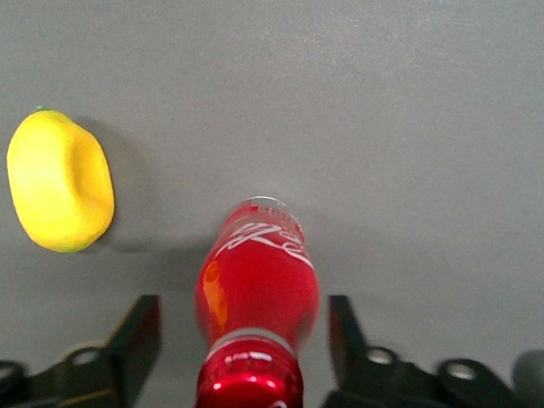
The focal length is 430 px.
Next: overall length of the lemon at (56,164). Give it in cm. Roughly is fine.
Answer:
8 cm
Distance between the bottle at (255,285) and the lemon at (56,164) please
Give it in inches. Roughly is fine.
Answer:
6 in
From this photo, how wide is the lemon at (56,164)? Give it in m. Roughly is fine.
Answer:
0.05 m
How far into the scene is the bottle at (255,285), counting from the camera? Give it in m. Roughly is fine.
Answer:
0.13 m
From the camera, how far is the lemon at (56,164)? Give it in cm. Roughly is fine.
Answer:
22 cm
